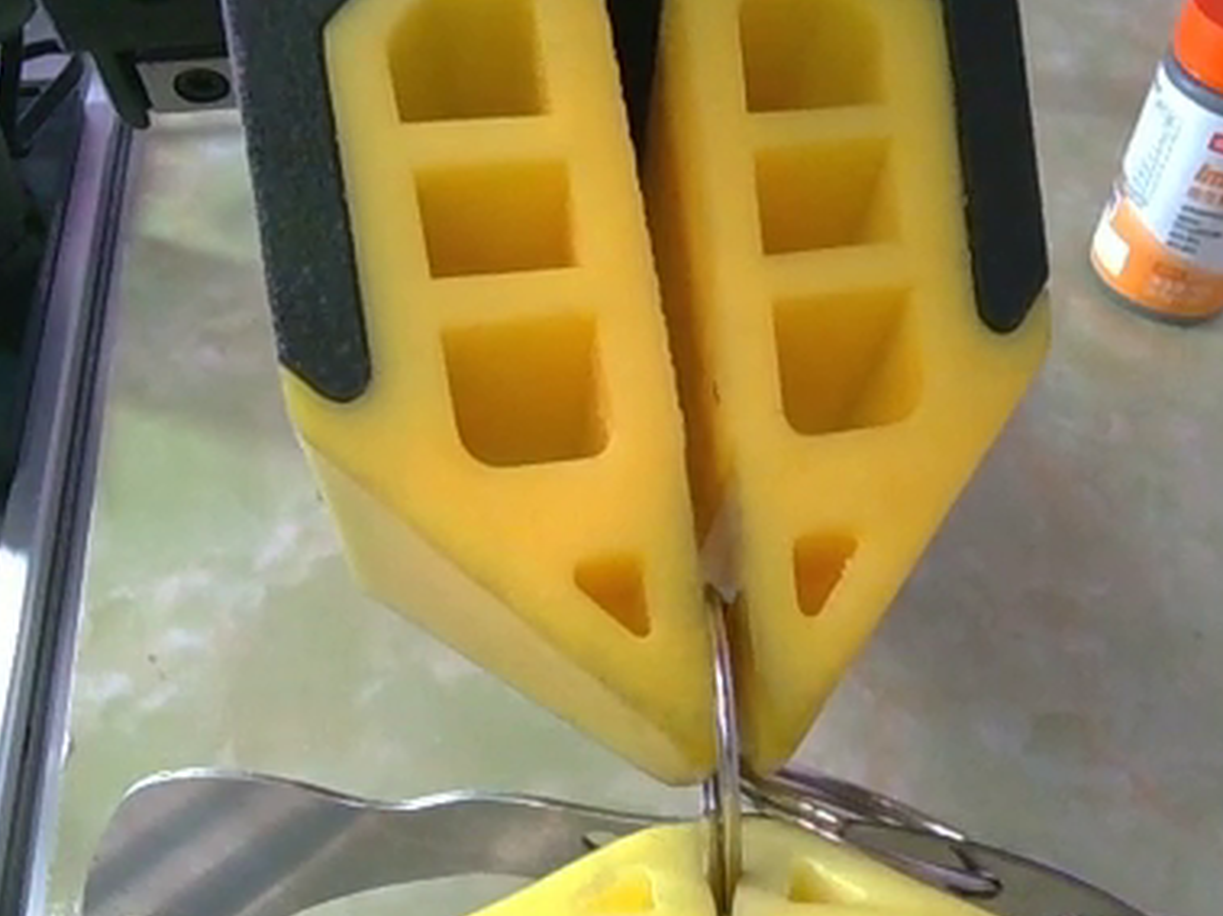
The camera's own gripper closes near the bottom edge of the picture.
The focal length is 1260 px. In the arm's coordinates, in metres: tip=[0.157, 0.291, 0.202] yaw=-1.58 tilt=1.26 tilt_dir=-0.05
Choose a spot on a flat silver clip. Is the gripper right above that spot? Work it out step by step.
Flat silver clip: at (304, 869)
Spot straight below the gripper: (723, 891)
Gap right in the picture ≈ -0.045 m
Gap up in the picture ≈ 0.031 m
Picture right, in the arm's axes = (cos(yaw), sin(yaw)) = (cos(-1.58), sin(-1.58)) = (-0.009, -1.000)
Picture up, in the arm's axes = (-sin(yaw), cos(yaw)) = (1.000, -0.009)
Move = gap right * picture right + gap up * picture up = -0.045 * (-0.009, -1.000) + 0.031 * (1.000, -0.009) = (0.031, 0.045) m
Goal = tip + move = (0.157, 0.291) + (0.031, 0.045) = (0.188, 0.336) m
Distance to move = sqrt(0.031^2 + 0.045^2) = 0.055 m
Lined up (within 0.02 m)? 0.055 >= 0.02, so no
